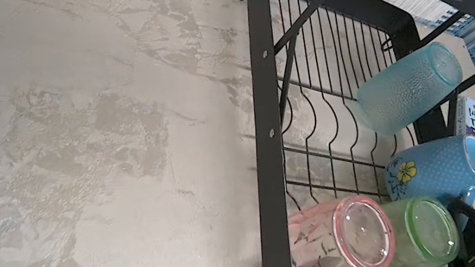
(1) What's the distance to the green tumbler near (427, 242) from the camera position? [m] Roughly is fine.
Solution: 0.37 m.
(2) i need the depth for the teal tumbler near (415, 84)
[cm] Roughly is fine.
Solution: 49 cm.
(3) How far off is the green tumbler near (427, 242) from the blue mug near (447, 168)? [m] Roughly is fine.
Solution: 0.12 m.
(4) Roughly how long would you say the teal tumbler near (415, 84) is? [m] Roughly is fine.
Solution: 0.14 m.
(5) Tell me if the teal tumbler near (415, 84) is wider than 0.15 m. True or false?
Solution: False.
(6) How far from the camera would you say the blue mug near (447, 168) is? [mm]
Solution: 451 mm.
